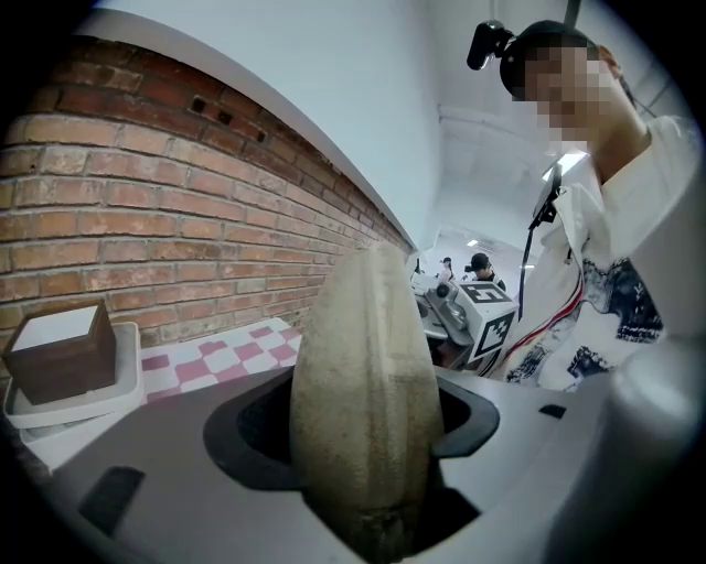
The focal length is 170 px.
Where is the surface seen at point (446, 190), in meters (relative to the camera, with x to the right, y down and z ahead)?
(1.506, -1.547, 2.262)

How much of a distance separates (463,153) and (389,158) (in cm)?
195.9

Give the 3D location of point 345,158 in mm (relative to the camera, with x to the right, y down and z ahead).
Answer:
(-23, -442, 493)

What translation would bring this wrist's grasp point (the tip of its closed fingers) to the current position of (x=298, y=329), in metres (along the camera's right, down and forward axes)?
(-0.308, 0.192, 0.772)

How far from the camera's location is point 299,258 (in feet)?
2.267

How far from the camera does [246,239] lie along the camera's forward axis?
0.457m

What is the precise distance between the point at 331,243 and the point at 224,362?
2.261ft

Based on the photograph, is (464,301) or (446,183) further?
(446,183)

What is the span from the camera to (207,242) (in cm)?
35.7

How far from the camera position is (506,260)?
3137 millimetres

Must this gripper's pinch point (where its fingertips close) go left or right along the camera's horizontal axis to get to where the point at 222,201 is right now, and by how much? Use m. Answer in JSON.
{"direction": "left", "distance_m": 0.352}

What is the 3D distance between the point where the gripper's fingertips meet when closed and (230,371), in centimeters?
45.0

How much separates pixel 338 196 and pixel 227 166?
1.667 ft

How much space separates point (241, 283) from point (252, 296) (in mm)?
75

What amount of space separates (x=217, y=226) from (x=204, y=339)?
34.8cm

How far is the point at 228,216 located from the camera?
14.99 inches

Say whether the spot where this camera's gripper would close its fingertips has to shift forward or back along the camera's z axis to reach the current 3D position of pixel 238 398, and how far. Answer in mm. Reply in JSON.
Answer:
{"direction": "back", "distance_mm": 59}

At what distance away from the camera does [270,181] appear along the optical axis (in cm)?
44.1

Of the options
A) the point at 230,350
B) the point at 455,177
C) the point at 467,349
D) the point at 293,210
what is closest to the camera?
the point at 467,349

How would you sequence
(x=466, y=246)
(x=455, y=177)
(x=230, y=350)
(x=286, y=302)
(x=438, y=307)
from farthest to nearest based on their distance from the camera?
1. (x=466, y=246)
2. (x=455, y=177)
3. (x=286, y=302)
4. (x=230, y=350)
5. (x=438, y=307)

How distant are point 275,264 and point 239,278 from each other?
5.65 inches

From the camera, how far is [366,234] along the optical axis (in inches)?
45.29

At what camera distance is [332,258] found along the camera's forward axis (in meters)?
0.908

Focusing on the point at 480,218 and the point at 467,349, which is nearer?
the point at 467,349

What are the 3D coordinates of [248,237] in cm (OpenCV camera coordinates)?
(-32.2, -15.1, 45.9)

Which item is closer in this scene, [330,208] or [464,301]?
[464,301]

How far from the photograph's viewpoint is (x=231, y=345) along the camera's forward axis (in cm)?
44.0
